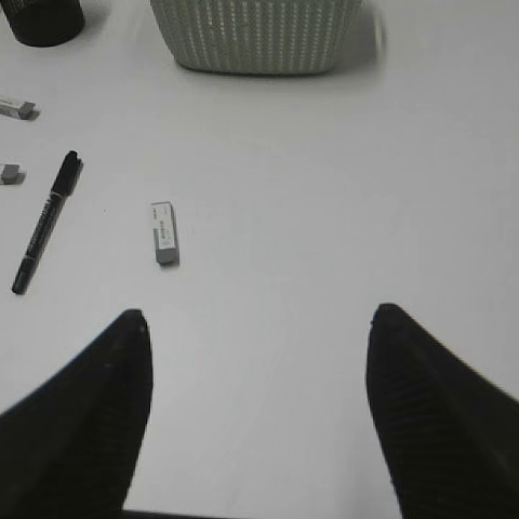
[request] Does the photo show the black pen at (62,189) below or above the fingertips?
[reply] Above.
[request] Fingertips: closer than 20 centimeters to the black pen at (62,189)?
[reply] Nope.
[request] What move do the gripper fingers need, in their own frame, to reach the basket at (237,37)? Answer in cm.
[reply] Left by 1.4 centimeters, then up by 4.0 centimeters, then forward by 42.4 centimeters.
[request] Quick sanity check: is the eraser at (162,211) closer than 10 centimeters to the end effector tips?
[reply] Nope.
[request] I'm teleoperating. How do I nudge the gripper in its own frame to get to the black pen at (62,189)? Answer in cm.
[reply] Left by 15.9 centimeters, then down by 7.1 centimeters, then forward by 32.2 centimeters.
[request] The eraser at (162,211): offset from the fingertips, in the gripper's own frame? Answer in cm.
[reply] Left by 7.4 centimeters, then down by 8.1 centimeters, then forward by 29.7 centimeters.
